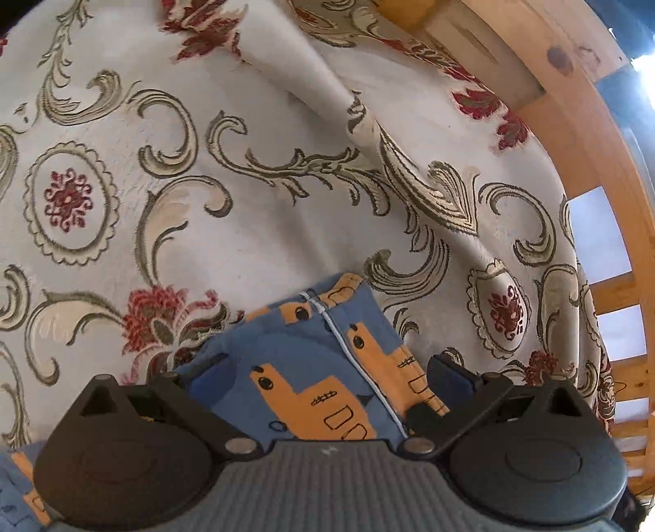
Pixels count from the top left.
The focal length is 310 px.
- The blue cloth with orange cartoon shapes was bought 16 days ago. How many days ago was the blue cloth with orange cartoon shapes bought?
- It was bought 16 days ago.
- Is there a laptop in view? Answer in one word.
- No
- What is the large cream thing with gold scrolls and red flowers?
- It is a patterned fabric cover, like a bedspread.
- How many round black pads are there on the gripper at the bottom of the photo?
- There are two round black pads on the gripper.
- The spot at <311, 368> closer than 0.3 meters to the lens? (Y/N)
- Y
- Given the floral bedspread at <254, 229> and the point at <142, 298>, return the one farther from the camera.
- the floral bedspread at <254, 229>
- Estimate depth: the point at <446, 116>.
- approx. 0.167 meters
